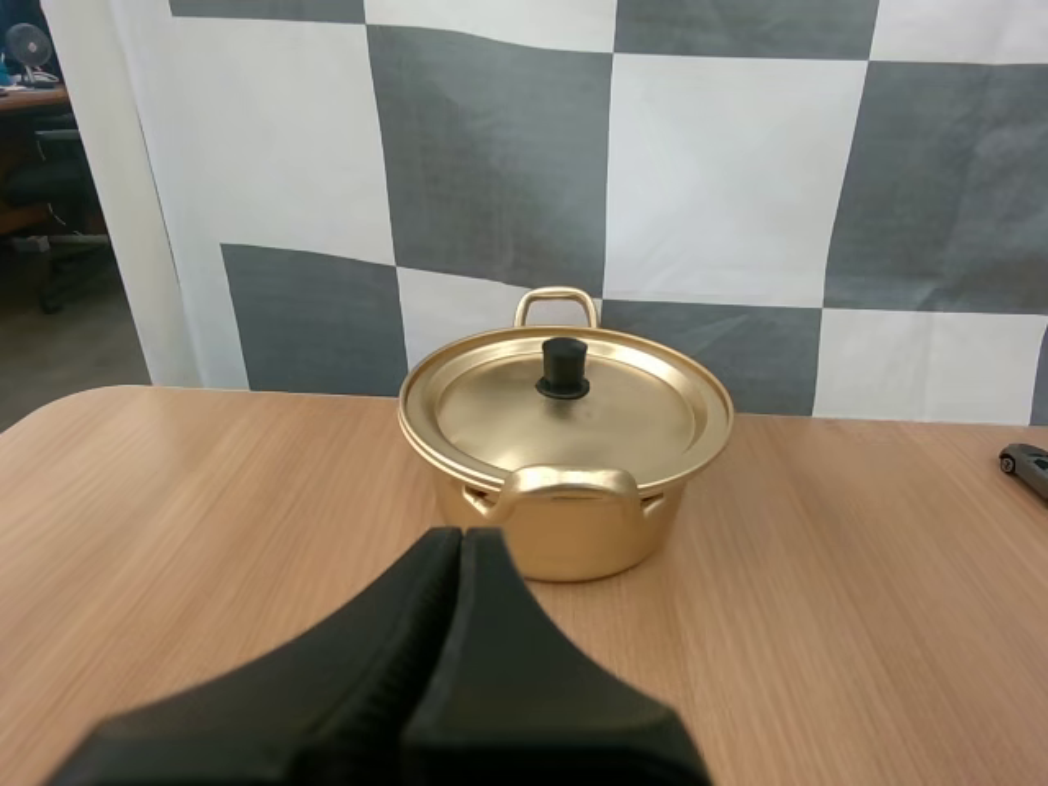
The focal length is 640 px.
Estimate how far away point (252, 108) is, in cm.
44.3
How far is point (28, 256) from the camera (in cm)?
307.2
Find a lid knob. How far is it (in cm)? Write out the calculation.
Position in the image: (562, 380)
Edge pixels: (562, 338), (562, 398)
Apparent span = 398 − 338 = 60 px
Real span ≈ 3.1 cm
Distance = focal length × real span ÷ apparent span = 640 × 3.1 ÷ 60 = 33.1 cm
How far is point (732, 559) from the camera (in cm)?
32.9
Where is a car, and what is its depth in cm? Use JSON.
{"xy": [1020, 459], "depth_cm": 38.9}
